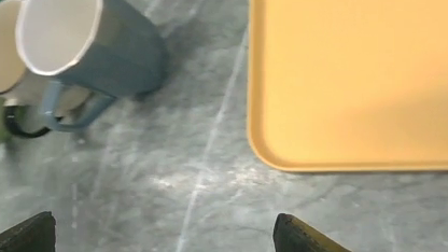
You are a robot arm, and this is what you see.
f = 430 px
Input: After the wrist spins the camera 360 degrees about its viewing axis, where does the mug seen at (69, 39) appear, left or right?
Output: Left.
Input: Which way does the mug travel if it's shoved inward, toward the photo's middle, left or right?
Output: Right.
